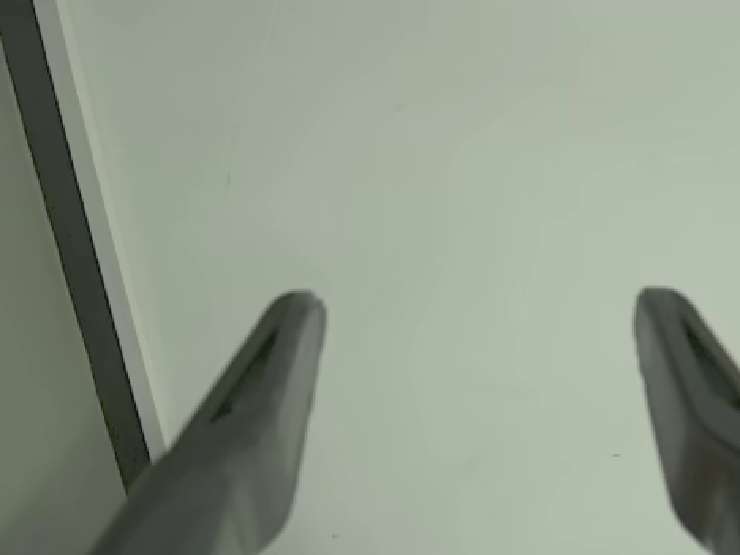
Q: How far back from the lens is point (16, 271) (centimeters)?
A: 79.2 centimeters from the camera.
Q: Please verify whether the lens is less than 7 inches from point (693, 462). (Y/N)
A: Y
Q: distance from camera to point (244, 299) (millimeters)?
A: Approximately 844 millimeters.
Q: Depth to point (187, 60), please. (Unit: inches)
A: About 28.7 inches.
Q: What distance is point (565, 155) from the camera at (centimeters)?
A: It's 70.2 centimeters away.
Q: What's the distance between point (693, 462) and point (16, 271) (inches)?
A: I'd say 31.8 inches.
